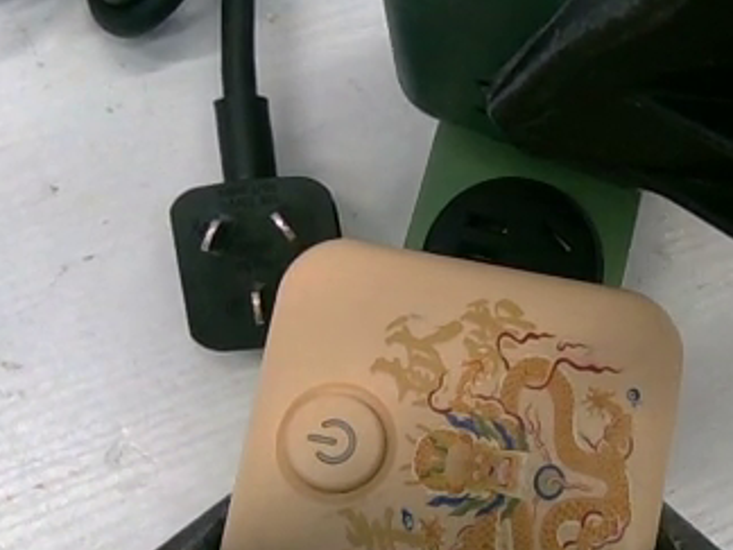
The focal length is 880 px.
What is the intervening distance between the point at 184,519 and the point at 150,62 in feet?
0.348

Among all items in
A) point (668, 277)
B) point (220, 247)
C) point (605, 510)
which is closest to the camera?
point (605, 510)

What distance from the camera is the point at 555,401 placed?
113mm

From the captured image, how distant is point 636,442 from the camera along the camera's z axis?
110 mm

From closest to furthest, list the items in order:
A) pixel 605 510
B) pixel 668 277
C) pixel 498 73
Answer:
pixel 605 510 < pixel 498 73 < pixel 668 277

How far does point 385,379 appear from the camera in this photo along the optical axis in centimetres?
11.6

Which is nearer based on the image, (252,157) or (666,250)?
(252,157)

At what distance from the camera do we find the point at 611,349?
0.114 meters

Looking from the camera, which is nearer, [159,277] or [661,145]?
[661,145]

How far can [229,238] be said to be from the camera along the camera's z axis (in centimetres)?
18.5

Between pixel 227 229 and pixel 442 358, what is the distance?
81mm

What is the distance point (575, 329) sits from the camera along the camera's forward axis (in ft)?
0.377

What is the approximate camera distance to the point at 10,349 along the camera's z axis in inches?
8.13

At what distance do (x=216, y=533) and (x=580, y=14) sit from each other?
0.275 feet

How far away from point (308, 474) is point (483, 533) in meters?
0.023

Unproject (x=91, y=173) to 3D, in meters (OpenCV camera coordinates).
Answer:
(-0.062, -0.022, 0.215)

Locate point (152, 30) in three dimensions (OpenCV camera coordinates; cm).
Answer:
(-4.9, -5.7, 22.2)

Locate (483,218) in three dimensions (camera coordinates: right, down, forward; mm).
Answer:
(23, -11, 170)

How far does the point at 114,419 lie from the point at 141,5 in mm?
91

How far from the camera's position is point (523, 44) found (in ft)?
0.409

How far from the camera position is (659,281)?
20.9 centimetres

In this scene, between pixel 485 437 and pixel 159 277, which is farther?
pixel 159 277

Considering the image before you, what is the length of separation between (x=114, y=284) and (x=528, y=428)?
0.412 ft
